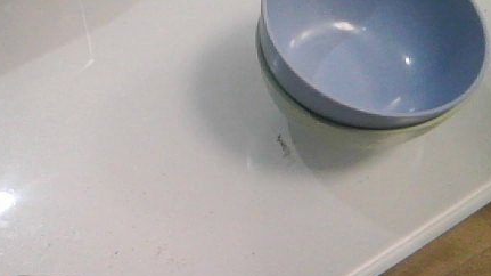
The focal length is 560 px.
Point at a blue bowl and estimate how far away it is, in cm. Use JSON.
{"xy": [371, 35], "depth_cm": 38.0}
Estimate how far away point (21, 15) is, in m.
0.439
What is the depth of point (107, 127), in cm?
38.9
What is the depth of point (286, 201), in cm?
35.7
